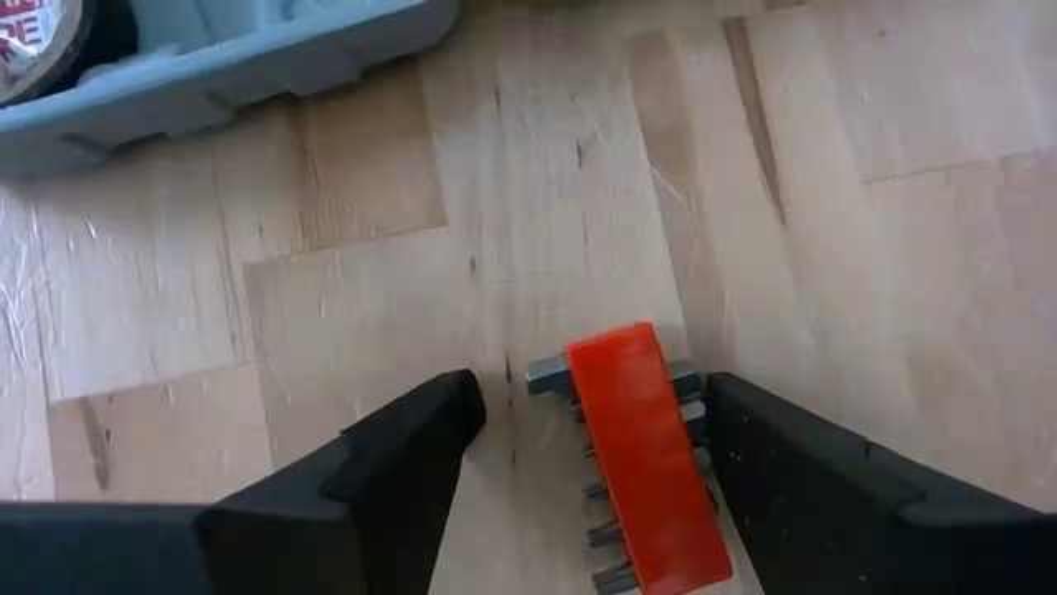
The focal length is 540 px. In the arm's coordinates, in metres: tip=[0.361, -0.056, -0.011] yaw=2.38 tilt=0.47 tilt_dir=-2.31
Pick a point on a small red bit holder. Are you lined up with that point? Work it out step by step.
Small red bit holder: pixel (643, 455)
Going straight down, the gripper lands at: (582, 395)
Gap right in the picture ≈ 0.009 m
Gap up in the picture ≈ -0.009 m
Picture right, in the arm's axes = (cos(yaw), sin(yaw)) = (cos(2.38), sin(2.38)) = (-0.724, 0.690)
Picture up, in the arm's axes = (-sin(yaw), cos(yaw)) = (-0.690, -0.724)
Move = gap right · picture right + gap up · picture up = 0.009 · (-0.724, 0.690) + (-0.009) · (-0.690, -0.724) = (0.000, 0.013) m
Target = tip + move = (0.361, -0.056) + (0.000, 0.013) = (0.361, -0.043) m
Distance to move = √(0.000² + 0.013²) = 0.013 m
Lined up (within 0.02 m)? 0.013 < 0.02, so yes
